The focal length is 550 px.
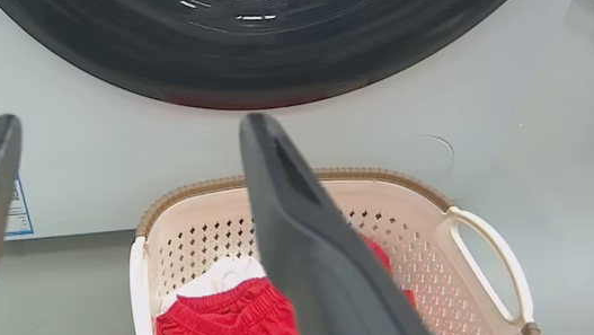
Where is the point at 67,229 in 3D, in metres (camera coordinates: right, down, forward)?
(-0.261, 0.076, 0.606)

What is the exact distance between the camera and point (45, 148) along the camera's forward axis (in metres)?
0.515

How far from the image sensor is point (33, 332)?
0.552 metres

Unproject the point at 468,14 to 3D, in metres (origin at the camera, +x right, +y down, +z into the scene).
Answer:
(0.140, -0.131, 0.508)

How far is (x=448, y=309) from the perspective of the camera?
0.569 meters

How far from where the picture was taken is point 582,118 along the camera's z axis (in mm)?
1041

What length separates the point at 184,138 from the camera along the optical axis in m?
0.550

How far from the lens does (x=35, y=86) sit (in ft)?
1.513

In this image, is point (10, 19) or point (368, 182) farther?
point (368, 182)

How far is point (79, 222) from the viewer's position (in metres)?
0.603

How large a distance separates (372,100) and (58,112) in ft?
1.019

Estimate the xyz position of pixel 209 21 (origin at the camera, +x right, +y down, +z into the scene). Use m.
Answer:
(-0.070, -0.121, 0.450)

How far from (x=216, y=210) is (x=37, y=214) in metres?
0.212

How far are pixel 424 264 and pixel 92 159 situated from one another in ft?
1.120

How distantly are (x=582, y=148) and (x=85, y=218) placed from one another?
0.765 m

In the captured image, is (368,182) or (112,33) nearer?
(112,33)

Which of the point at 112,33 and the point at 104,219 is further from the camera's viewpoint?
the point at 104,219

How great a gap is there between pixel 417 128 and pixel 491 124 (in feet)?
0.278

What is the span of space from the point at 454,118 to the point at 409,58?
144mm

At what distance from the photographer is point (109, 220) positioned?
0.612m

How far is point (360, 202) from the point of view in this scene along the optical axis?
587 millimetres
